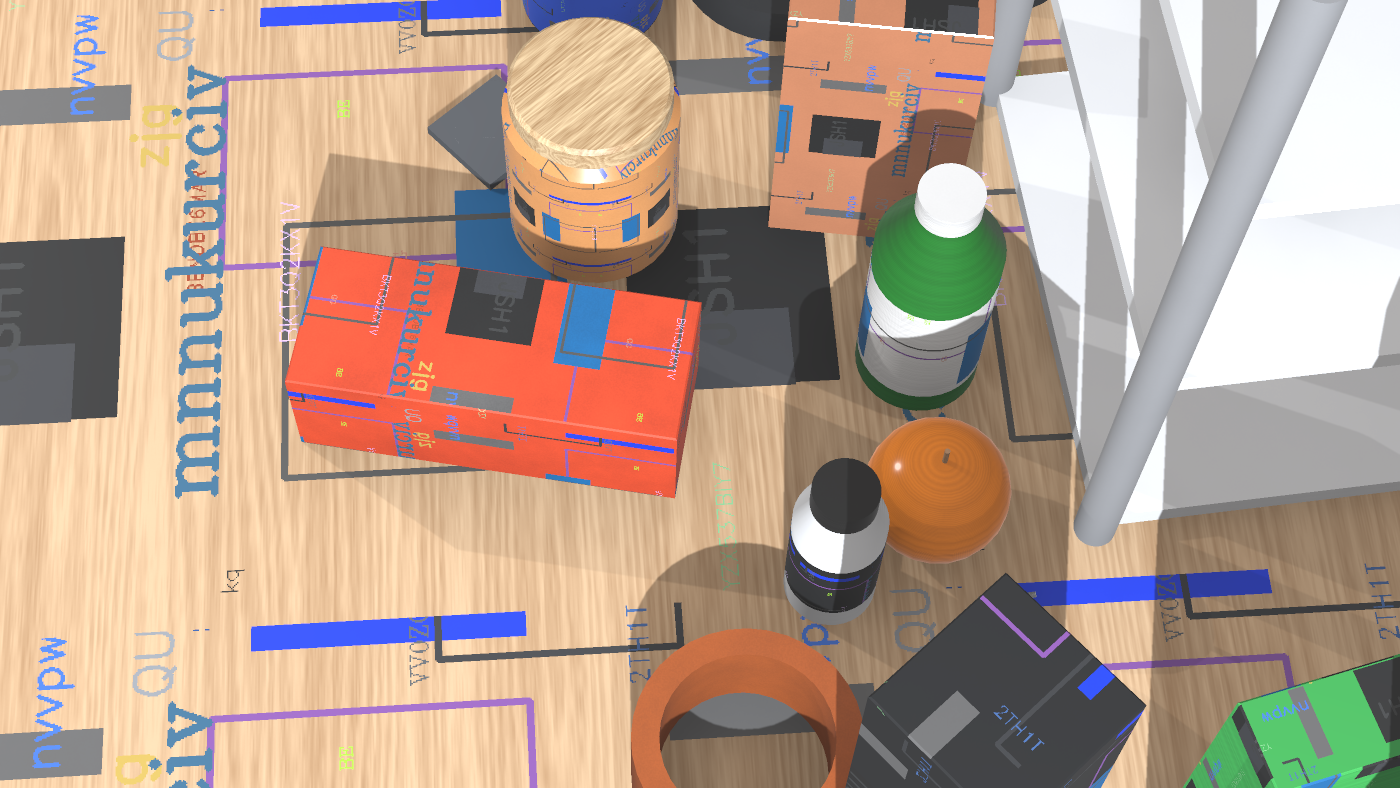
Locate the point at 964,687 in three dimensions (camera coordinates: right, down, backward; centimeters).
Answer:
(9.6, 10.6, -87.5)

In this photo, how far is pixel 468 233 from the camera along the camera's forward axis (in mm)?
1200

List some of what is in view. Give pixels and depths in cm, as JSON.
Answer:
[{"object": "box", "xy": [873, 105], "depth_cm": 110.2}, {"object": "bottle", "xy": [836, 543], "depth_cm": 103.9}]

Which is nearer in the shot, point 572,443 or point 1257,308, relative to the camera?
point 1257,308

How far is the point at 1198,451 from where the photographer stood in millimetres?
1143

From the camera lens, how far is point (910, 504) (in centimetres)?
107.9

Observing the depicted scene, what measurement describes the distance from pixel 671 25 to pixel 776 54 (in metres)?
0.057

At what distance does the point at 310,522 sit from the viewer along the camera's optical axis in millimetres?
1127

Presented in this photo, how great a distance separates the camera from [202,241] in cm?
119.5

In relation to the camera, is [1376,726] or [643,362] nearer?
[1376,726]

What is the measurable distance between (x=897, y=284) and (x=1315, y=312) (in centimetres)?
18.0

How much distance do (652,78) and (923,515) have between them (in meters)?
0.234

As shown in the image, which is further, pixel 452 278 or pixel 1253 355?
pixel 452 278

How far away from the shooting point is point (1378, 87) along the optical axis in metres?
0.907

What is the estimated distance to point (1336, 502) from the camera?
1.144m

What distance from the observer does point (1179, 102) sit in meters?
1.067

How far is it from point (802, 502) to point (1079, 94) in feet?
0.721

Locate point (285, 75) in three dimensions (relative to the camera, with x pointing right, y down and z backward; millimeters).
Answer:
(-213, -164, -1241)
